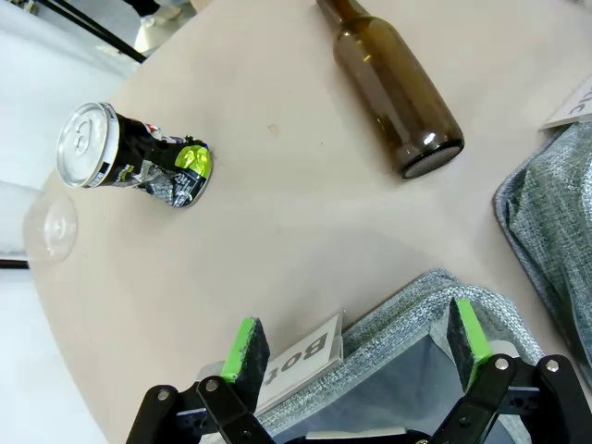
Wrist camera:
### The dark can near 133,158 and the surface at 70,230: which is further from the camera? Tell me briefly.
The surface at 70,230.

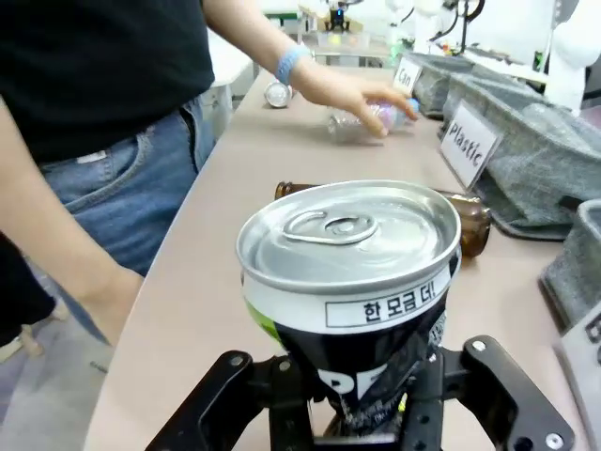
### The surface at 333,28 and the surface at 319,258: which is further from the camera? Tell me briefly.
The surface at 333,28.

